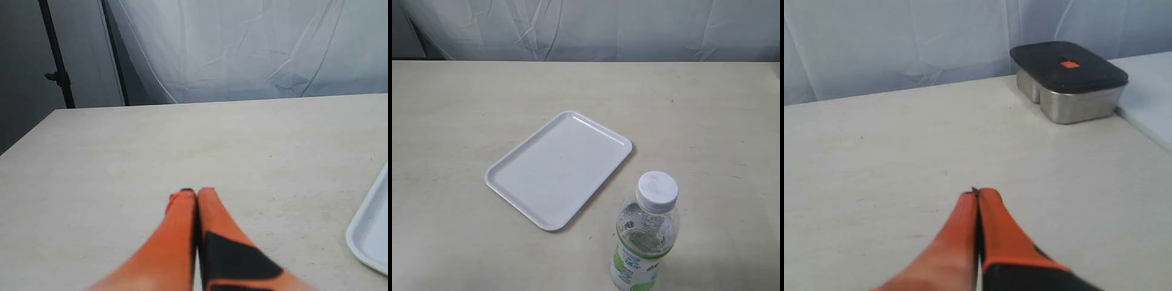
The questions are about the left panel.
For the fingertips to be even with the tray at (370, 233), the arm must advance 0.184m.
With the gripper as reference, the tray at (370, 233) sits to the right.
